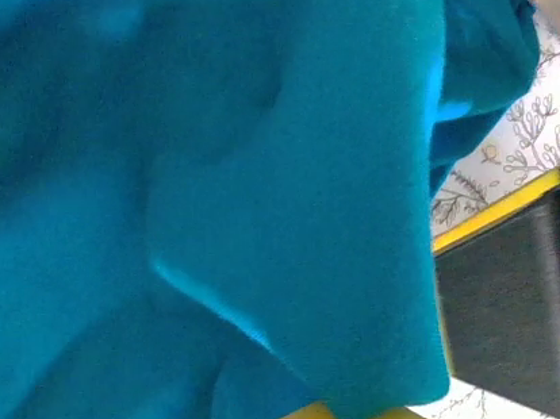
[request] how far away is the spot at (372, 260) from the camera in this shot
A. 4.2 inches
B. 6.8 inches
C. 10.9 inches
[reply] A.
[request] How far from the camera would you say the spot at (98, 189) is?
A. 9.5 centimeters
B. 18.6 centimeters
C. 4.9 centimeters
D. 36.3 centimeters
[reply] B.
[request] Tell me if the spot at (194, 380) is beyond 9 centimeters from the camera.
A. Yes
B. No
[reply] A.
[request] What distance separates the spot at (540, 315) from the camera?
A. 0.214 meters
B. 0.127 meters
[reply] B.
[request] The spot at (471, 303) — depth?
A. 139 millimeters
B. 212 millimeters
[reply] A.
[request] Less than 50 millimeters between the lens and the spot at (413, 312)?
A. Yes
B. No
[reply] B.
